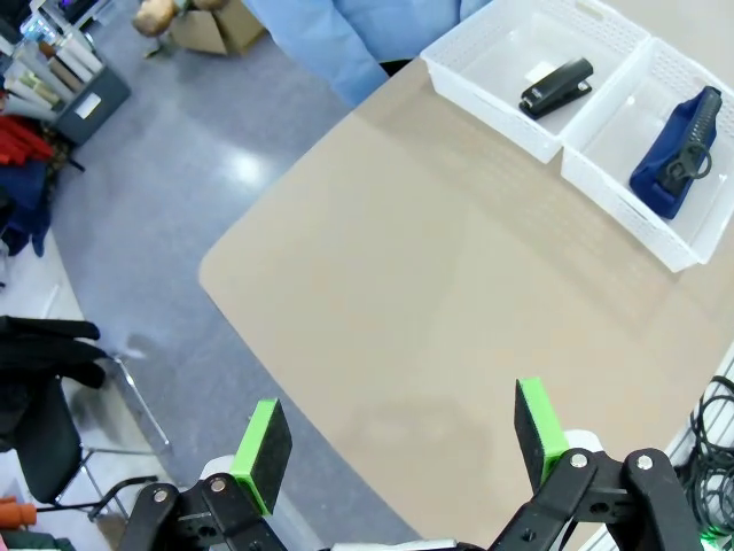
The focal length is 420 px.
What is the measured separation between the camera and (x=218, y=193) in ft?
5.759

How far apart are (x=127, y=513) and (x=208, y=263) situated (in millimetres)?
1431

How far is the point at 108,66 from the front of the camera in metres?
1.919

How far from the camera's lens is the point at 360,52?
0.562 meters

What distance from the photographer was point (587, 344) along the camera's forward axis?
417mm

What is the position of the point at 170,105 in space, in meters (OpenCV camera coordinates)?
(-1.134, -1.008, 2.045)

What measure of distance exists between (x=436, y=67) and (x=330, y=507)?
4.343ft

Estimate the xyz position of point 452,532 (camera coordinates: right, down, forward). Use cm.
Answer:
(9.1, 27.3, 39.2)

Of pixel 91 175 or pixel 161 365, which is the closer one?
pixel 161 365

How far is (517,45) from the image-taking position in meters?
0.546

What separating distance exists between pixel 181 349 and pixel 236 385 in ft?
1.014

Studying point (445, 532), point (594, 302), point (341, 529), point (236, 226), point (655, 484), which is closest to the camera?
point (655, 484)

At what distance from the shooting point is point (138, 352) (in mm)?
1616

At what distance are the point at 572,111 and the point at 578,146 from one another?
0.077 meters

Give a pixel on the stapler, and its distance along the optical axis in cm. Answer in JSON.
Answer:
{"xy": [556, 87], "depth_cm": 46.8}

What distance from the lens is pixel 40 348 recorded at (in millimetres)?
1191

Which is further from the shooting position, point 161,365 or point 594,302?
point 161,365

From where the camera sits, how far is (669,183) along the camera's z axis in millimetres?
368
